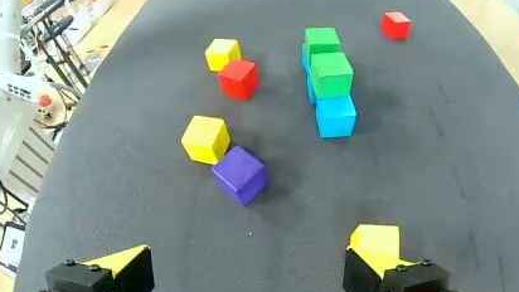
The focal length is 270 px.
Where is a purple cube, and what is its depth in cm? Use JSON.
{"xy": [239, 171], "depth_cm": 19.8}
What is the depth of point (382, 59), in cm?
29.3
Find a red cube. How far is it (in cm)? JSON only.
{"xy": [239, 77], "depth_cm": 25.7}
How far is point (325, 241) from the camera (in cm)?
19.1
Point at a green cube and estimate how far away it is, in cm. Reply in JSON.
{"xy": [331, 72], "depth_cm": 20.4}
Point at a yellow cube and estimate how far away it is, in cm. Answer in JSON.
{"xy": [205, 140], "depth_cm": 21.7}
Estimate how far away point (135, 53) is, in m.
0.372
